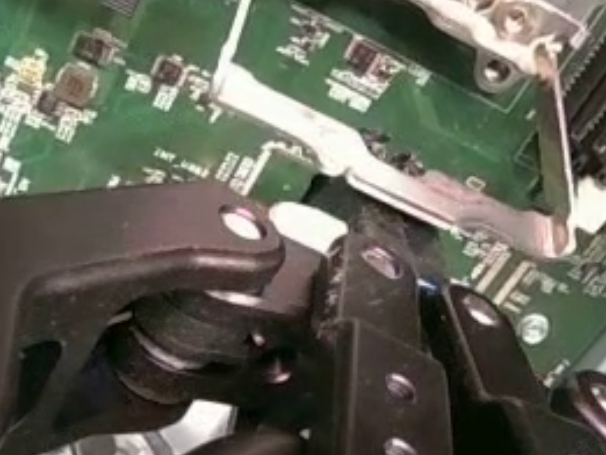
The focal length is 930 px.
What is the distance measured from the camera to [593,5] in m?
0.19

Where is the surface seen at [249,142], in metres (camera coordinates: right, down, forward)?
(-0.012, -0.019, 0.204)

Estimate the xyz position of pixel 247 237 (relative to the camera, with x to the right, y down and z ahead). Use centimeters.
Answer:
(-0.7, 0.1, 11.3)

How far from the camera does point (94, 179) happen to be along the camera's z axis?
209mm

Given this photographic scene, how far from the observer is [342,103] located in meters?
0.20

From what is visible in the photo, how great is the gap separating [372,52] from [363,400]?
11.8 centimetres

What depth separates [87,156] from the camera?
20.6cm

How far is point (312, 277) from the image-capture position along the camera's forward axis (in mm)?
124

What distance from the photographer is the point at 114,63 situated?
194 mm

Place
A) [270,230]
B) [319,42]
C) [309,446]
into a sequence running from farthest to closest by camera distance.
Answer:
[319,42] → [270,230] → [309,446]

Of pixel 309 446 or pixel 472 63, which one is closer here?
pixel 309 446

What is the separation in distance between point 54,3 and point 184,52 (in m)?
0.03

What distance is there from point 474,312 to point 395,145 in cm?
7.6

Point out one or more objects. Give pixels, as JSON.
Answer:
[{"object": "cpu cover", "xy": [384, 161]}]

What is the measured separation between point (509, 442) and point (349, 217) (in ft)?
0.18

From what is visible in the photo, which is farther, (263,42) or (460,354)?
(263,42)

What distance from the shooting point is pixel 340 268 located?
0.391 ft

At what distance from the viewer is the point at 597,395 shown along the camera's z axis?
0.396 ft
